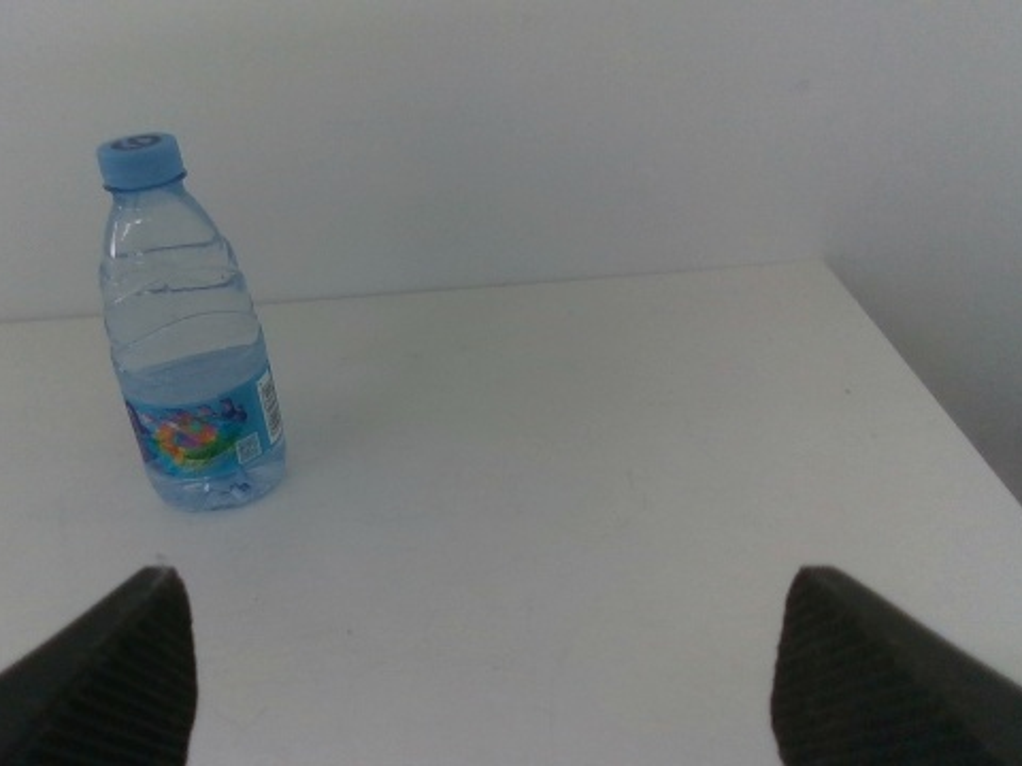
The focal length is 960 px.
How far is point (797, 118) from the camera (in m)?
0.590
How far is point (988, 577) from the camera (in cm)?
36.8
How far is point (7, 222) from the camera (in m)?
0.646
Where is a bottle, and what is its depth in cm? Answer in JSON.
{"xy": [186, 332], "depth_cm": 41.1}
